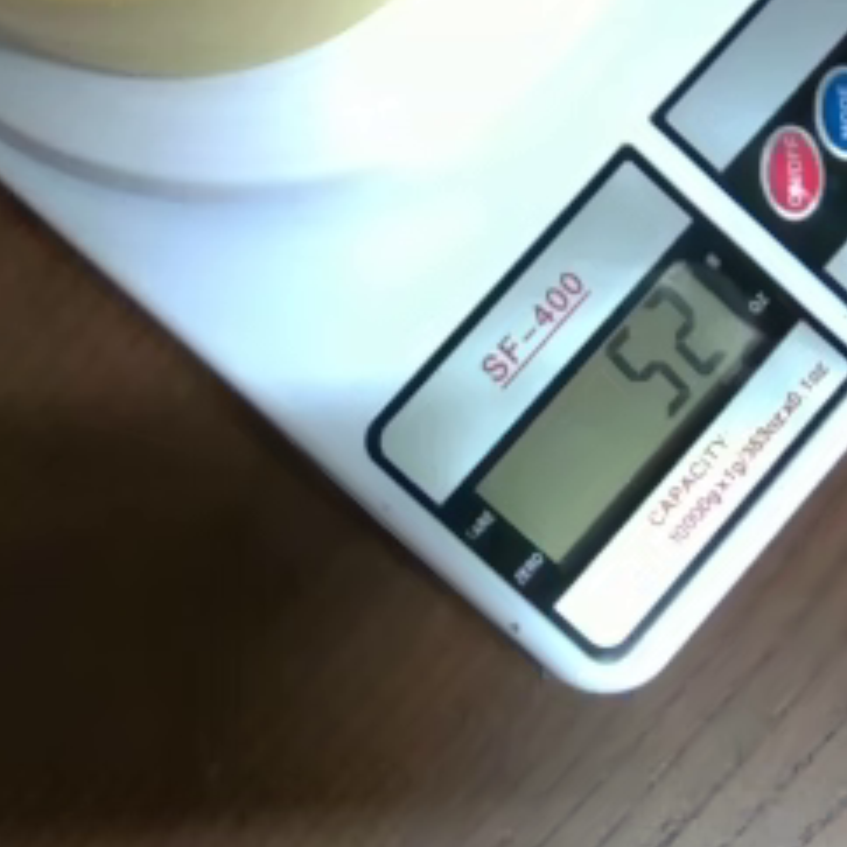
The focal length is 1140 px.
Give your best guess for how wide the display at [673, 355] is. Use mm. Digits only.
19

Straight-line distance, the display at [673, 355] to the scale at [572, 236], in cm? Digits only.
2.6

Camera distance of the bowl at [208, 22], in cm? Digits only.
14.9

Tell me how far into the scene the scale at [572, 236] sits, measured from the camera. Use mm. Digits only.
187

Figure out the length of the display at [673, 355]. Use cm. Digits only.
5.2

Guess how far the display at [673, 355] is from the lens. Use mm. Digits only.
187

